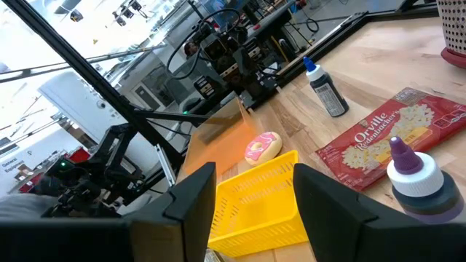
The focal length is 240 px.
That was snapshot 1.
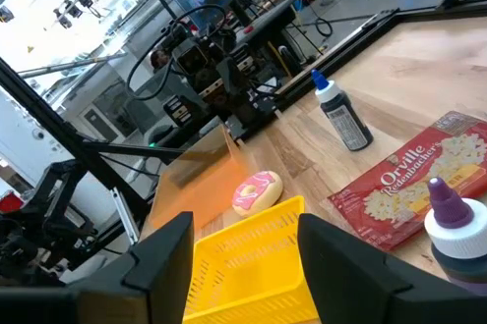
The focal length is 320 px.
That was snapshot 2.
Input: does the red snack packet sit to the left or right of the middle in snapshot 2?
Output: right
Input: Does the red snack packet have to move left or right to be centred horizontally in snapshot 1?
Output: left
